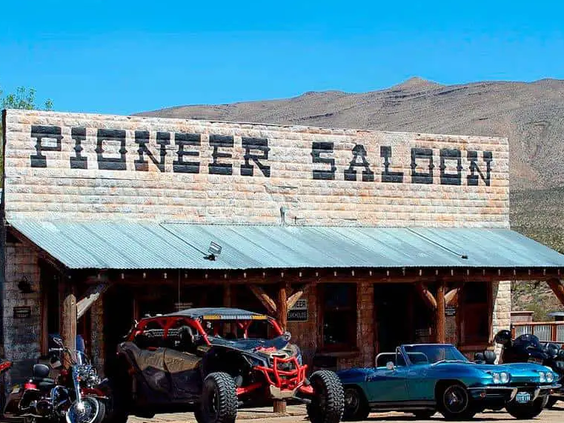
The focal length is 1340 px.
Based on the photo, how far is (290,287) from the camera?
1023 inches

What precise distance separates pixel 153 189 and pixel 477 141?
8.77 m

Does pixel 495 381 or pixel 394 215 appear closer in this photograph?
pixel 495 381

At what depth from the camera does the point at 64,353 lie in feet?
65.5

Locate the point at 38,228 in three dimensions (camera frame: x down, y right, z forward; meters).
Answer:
(0.31, -4.44, 24.42)

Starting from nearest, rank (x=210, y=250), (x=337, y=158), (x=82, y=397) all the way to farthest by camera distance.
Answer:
(x=82, y=397)
(x=210, y=250)
(x=337, y=158)

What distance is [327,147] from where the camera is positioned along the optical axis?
94.9ft

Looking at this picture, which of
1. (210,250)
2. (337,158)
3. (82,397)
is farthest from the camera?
(337,158)

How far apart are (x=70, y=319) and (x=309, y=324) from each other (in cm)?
711

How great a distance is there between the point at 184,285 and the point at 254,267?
257 centimetres

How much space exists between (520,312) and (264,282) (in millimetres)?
12107

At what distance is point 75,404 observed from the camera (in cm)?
1828

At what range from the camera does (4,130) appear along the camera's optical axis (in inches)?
978

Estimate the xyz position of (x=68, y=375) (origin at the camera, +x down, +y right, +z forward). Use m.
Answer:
(2.27, -2.94, 18.45)

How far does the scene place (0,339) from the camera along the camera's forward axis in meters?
24.4

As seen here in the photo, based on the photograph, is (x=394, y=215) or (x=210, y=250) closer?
(x=210, y=250)

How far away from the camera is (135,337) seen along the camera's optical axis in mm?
20105

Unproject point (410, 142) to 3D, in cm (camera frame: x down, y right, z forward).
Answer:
(-156, 292, 3029)

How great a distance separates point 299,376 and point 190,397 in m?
1.58

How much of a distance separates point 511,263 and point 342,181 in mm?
4046

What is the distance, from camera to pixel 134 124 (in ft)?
86.7

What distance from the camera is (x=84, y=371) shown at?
18526mm

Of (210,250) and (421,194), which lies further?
(421,194)
